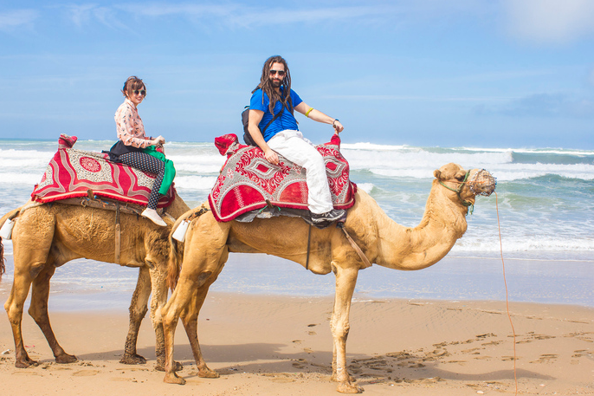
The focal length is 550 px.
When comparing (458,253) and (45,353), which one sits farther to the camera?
(458,253)

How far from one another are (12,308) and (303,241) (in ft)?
9.86

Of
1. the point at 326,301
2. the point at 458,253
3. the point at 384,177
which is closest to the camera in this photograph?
the point at 326,301

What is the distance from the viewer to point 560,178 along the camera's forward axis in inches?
1159

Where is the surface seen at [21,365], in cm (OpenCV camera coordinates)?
(-268, 162, 538)

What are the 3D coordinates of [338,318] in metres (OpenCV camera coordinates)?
(0.36, 1.04, 4.75)

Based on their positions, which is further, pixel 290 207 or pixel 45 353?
pixel 45 353

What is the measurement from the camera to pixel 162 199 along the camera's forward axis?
18.1 ft

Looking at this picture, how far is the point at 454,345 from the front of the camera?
6.46m

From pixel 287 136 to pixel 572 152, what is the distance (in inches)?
2694

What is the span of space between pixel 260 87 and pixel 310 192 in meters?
1.06

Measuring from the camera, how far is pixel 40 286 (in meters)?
5.83

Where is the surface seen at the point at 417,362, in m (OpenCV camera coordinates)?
(1.29, 1.75, 5.82)

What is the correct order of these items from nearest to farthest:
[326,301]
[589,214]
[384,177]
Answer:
[326,301] → [589,214] → [384,177]

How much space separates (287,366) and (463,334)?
251 cm

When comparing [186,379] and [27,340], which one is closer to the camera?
[186,379]

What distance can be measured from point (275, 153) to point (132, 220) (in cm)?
176

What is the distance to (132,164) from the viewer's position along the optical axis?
5631 mm

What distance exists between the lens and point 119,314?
7.51 m

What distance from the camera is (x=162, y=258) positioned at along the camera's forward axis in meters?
5.54

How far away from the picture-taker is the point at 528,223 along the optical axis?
50.6 ft

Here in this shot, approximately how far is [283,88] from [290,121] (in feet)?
1.00

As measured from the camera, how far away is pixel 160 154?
576 centimetres
